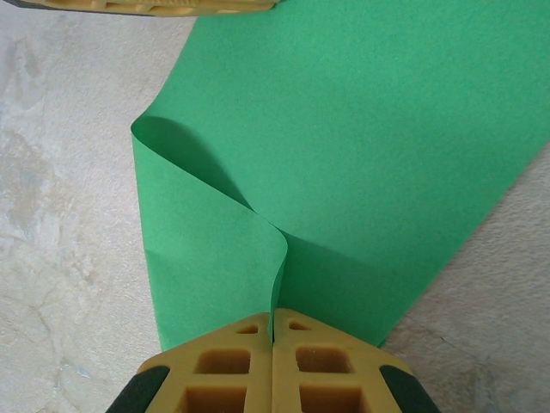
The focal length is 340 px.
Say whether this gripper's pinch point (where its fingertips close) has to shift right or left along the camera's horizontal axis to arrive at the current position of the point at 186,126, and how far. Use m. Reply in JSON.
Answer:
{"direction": "left", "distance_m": 0.029}

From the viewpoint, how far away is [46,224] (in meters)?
0.151

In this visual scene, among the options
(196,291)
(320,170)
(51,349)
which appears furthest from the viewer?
(51,349)

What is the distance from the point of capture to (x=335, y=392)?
5.9 cm

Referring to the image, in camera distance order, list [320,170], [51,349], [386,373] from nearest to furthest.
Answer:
[386,373] → [320,170] → [51,349]

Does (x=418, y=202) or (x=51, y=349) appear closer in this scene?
(x=418, y=202)

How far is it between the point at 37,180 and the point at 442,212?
16.6 centimetres

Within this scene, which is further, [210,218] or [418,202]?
[210,218]

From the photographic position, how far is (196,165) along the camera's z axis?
0.351 feet

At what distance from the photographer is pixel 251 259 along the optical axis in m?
0.098

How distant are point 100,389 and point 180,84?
123 millimetres

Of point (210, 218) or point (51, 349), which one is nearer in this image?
point (210, 218)

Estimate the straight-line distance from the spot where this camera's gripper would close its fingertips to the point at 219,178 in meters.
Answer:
0.046

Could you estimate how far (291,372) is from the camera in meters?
0.061

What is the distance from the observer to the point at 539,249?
67 mm

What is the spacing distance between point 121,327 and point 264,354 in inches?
3.30

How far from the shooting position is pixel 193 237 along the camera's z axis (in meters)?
0.107

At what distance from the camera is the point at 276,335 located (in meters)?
0.075

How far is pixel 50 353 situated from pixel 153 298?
0.077m

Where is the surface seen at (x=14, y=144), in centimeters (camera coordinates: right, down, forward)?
(-12.5, -2.9, 16.2)

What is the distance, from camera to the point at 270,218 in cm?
9.4

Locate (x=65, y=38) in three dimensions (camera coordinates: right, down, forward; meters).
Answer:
(-0.086, -0.069, 0.140)

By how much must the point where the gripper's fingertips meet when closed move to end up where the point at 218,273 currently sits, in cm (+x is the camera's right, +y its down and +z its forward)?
(-1.7, -1.3, 0.9)

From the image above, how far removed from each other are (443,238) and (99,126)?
126mm

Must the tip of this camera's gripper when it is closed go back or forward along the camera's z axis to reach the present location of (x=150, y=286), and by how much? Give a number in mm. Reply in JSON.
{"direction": "forward", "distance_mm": 25}

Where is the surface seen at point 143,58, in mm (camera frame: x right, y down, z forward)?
(-45, -51, 118)
